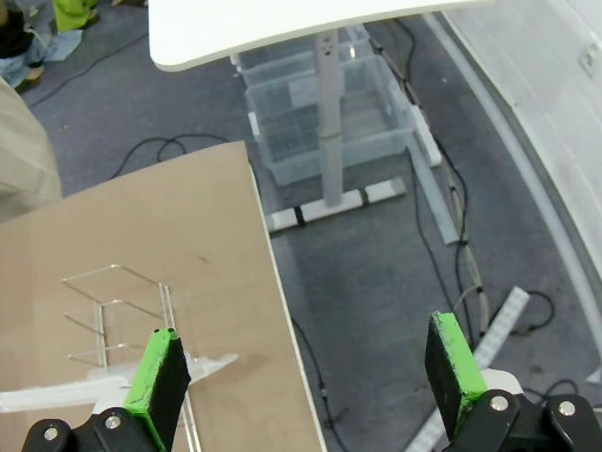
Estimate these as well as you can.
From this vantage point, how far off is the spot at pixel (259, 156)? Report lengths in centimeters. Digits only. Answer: 166.7
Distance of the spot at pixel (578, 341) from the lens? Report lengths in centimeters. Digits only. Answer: 127.1
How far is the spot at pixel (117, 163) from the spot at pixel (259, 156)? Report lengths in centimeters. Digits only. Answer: 60.2
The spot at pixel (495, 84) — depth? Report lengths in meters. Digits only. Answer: 1.634
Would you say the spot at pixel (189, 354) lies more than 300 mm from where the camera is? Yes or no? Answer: Yes.
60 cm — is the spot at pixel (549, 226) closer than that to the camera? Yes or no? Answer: No.
